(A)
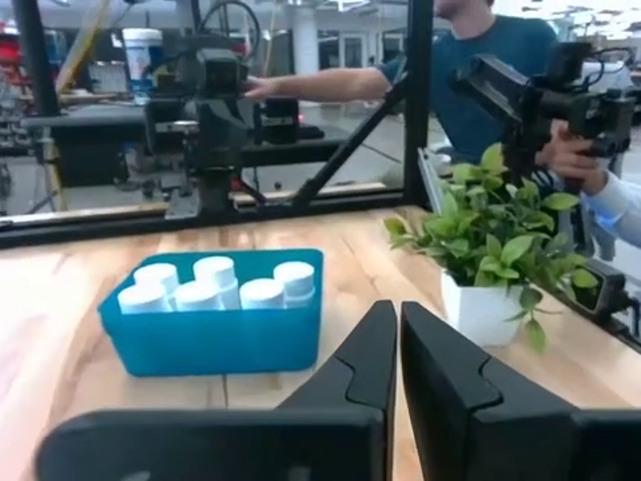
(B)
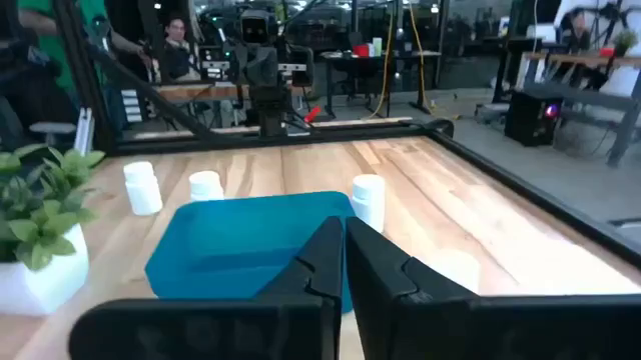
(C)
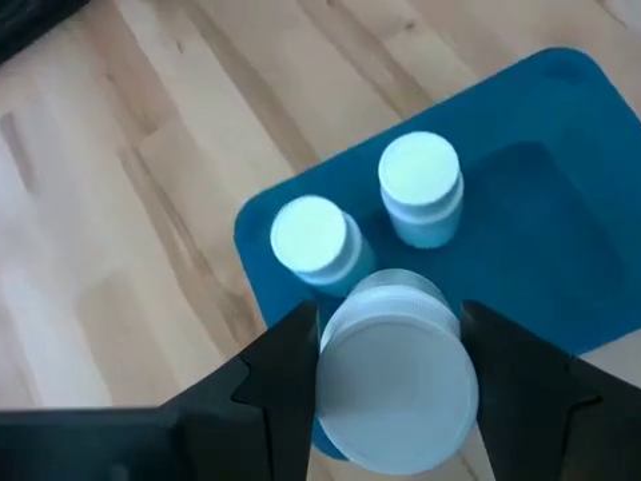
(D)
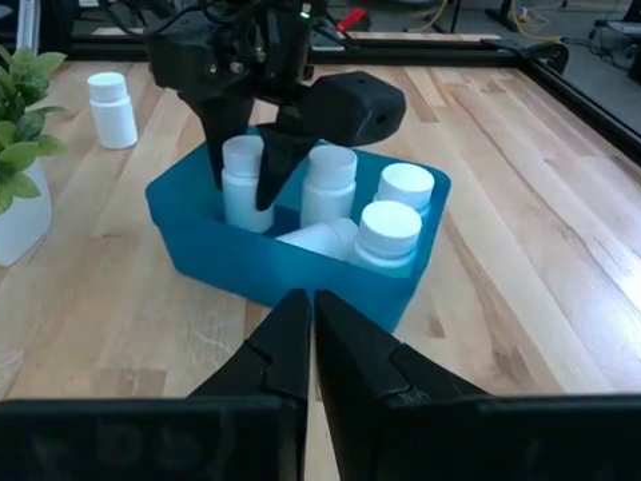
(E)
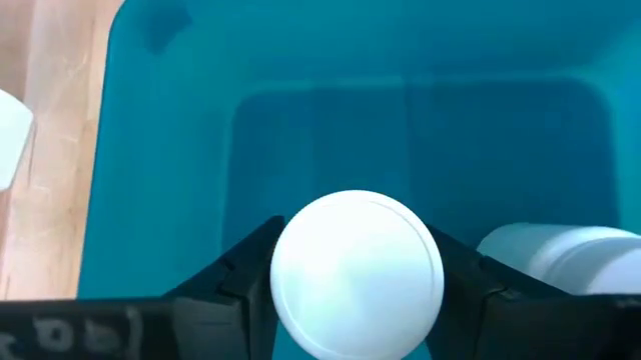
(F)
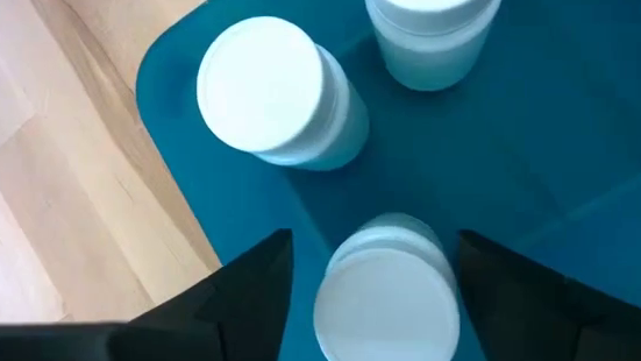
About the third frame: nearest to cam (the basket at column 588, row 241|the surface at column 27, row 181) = The basket at column 588, row 241.
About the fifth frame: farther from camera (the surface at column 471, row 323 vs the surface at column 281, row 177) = The surface at column 281, row 177.
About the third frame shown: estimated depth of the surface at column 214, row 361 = 268 mm.
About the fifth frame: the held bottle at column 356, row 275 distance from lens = 64 mm.
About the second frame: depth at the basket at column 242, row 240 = 336 mm.
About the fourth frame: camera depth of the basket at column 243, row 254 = 272 mm.
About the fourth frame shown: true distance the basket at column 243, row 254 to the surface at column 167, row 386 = 90 mm.
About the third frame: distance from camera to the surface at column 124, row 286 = 298 mm.
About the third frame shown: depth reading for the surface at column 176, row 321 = 281 mm.
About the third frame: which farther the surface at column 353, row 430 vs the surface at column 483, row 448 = The surface at column 483, row 448.
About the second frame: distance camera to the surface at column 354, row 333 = 277 mm.
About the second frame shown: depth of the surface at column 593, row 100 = 2862 mm.
